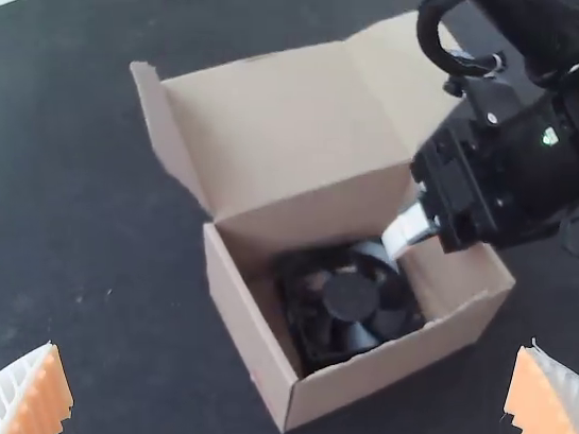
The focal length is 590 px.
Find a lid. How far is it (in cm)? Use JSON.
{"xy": [258, 132], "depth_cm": 40.9}
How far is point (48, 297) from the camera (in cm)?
44.3
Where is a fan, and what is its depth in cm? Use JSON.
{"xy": [347, 299], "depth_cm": 41.7}
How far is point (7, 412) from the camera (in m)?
0.10
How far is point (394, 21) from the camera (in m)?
0.42
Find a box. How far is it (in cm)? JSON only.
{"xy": [293, 143], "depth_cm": 41.0}
